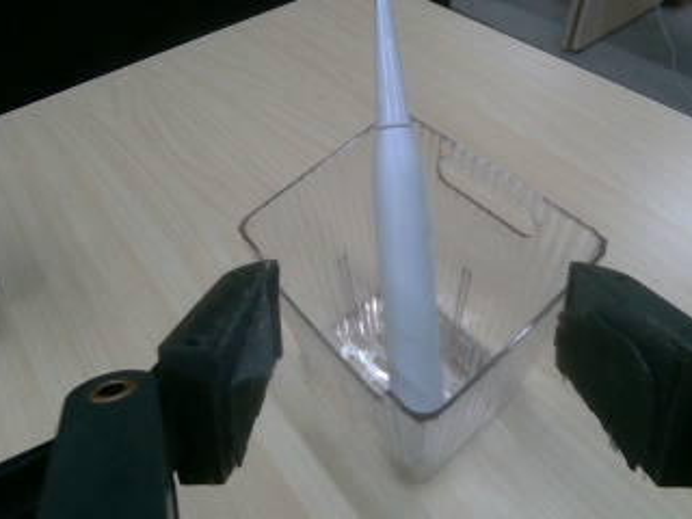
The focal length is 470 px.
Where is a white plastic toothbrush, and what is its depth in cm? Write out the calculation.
Pixel: (403, 260)
Edge pixels: (375, 210), (427, 205)
Apparent span = sqrt((427 - 375)^2 + (210 - 205)^2) = 52 px
Physical span ≈ 2.2 cm
Distance from the camera = focal length * physical span / apparent span = 470 * 2.2 / 52 = 19.9 cm
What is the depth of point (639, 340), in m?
0.075
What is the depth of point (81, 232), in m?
0.337
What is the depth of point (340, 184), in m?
0.213
